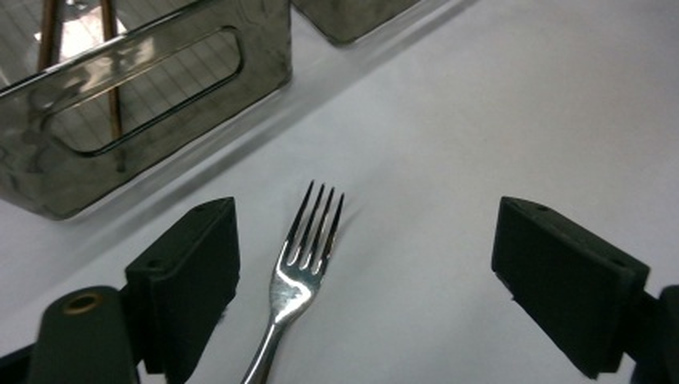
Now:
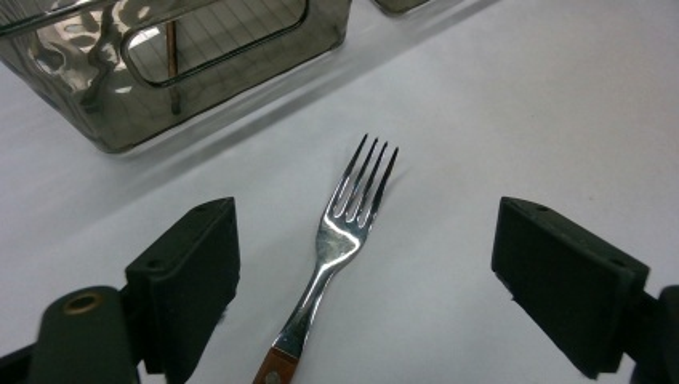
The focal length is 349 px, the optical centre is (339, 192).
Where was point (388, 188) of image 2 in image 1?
[341, 229]
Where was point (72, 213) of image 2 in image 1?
[20, 285]
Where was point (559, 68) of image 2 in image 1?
[511, 86]
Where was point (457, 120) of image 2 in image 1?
[409, 152]
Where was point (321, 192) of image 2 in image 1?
[273, 240]
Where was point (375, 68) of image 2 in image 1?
[325, 103]
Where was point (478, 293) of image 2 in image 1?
[434, 331]
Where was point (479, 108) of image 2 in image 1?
[431, 136]
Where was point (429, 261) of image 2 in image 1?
[385, 302]
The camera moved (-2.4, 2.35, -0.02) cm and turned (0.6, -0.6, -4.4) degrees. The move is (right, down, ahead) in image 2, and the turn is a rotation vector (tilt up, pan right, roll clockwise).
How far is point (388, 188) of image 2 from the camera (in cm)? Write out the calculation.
Match in image 1: (341, 229)
Lens distortion: small
With the camera's turn undone = (341, 229) rotated by (-0.6, 0.6, 4.4) degrees = (342, 233)
Disparity in x = 342 − 388 = -46 px
Pixels from centre = 342 − 339 = 3 px
Depth = (focal length × move right − pixels from centre × move ahead) ÷ disparity = (349 × (-2.4) − 3 × (-0.02)) ÷ (-46) = (-837.6 − (-0.06)) ÷ (-46) = -837.54 ÷ (-46) = 18.2 cm
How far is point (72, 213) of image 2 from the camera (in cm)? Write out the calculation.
Match in image 1: (20, 285)
Lens distortion: small
With the camera's turn undone = (20, 285) rotated by (-0.6, 0.6, 4.4) degrees = (20, 264)
Disparity in x = 20 − 72 = -52 px
Pixels from centre = 20 − 339 = -319 px
Depth = (focal length × move right − pixels from centre × move ahead) ÷ disparity = (349 × (-2.4) − (-319) × (-0.02)) ÷ (-52) = (-837.6 − 6.38) ÷ (-52) = -843.98 ÷ (-52) = 16.2 cm
